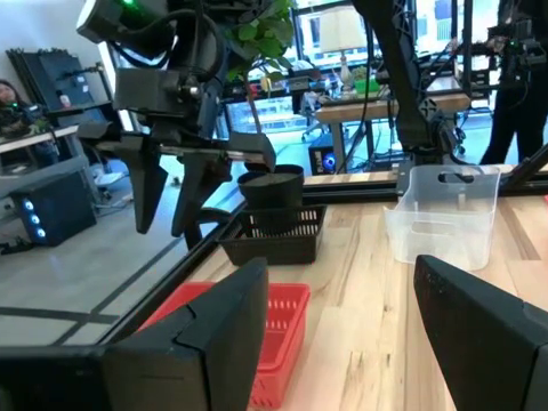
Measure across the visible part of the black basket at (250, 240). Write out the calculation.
Physical size: about 14.5 cm
Opposite edges: (219, 241), (317, 234)
Apparent size = sqrt((317 - 219)^2 + (241 - 234)^2) = 98 px
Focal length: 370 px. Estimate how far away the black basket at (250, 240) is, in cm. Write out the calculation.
Depth = focal length * physical size / apparent size = 370 * 14.5 / 98 = 54.7 cm
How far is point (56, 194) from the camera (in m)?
3.027
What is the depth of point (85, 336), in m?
1.837
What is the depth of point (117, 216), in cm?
344.4
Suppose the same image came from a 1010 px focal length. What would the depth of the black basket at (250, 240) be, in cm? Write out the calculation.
Depth = focal length * physical size / apparent size = 1010 * 14.5 / 98 = 149.4 cm
